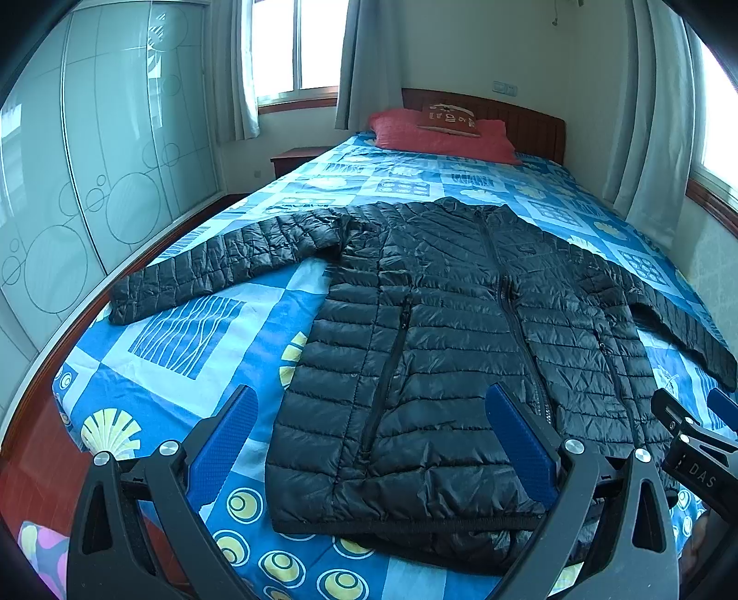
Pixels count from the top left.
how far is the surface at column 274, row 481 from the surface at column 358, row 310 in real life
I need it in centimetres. 22.7 centimetres
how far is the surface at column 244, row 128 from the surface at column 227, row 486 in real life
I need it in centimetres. 244.9 centimetres
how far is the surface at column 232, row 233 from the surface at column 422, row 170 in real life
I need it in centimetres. 78.9 centimetres
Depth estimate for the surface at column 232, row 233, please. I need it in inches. 20.3 inches
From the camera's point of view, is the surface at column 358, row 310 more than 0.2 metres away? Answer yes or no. Yes
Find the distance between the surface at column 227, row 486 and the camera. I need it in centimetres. 19.5 centimetres
